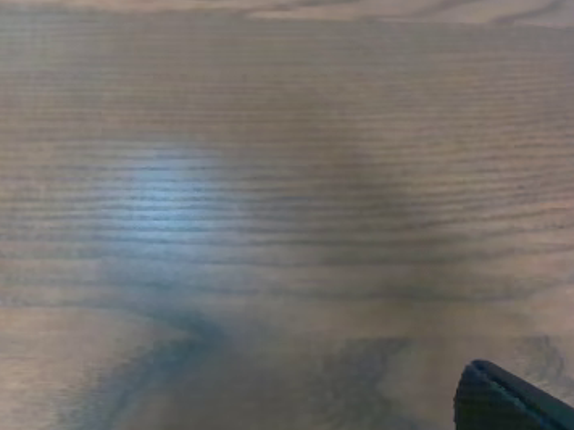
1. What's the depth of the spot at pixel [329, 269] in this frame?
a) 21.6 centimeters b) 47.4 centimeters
a) 21.6 centimeters
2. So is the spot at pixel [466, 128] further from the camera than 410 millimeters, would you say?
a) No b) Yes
a) No
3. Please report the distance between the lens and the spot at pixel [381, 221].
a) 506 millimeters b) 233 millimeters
b) 233 millimeters
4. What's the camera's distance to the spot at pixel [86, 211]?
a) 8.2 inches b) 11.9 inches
a) 8.2 inches
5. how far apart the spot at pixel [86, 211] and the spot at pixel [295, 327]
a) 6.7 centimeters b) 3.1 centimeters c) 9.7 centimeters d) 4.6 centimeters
c) 9.7 centimeters
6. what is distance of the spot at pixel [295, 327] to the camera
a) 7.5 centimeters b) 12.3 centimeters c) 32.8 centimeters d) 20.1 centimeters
d) 20.1 centimeters
